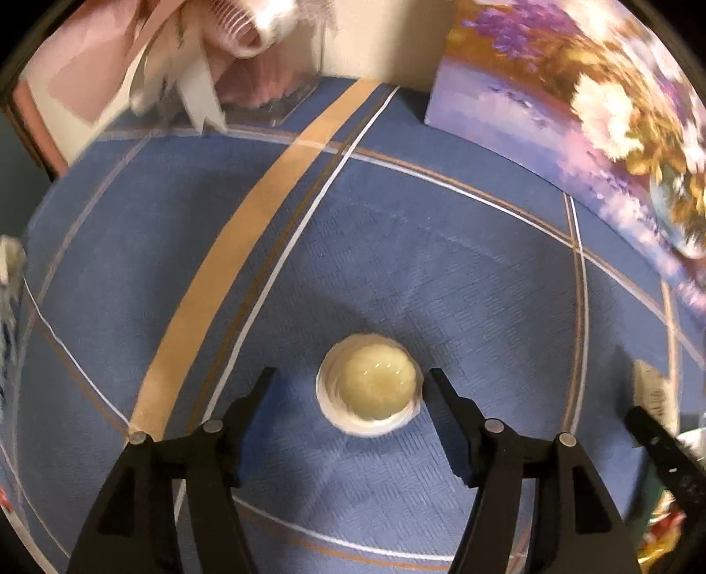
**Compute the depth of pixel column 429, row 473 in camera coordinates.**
0.105 m.

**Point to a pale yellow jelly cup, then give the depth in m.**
column 369, row 388, 0.095 m

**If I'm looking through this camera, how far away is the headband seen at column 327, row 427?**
I can't see the headband here.

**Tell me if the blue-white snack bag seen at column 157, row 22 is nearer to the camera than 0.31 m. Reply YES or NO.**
The camera can't see the blue-white snack bag from here.

